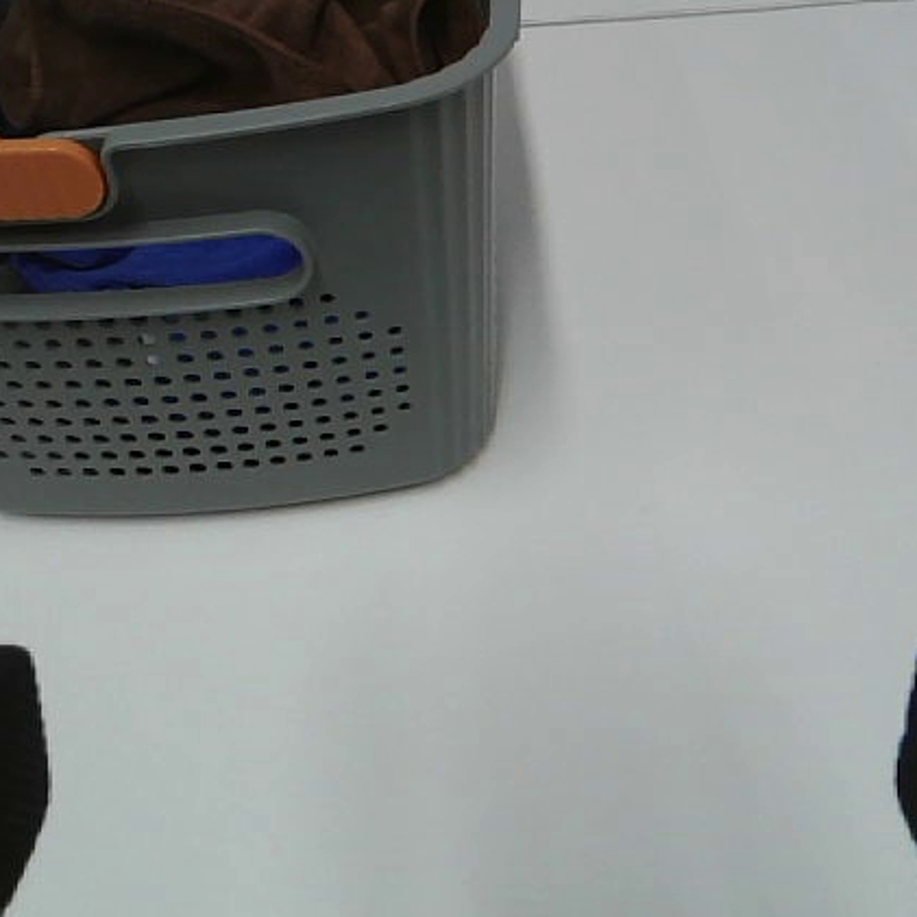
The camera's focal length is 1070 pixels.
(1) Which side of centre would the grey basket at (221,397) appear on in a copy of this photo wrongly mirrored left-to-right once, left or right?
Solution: right
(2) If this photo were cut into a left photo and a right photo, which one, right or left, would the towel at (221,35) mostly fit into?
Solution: left
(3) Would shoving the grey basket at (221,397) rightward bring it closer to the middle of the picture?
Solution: yes
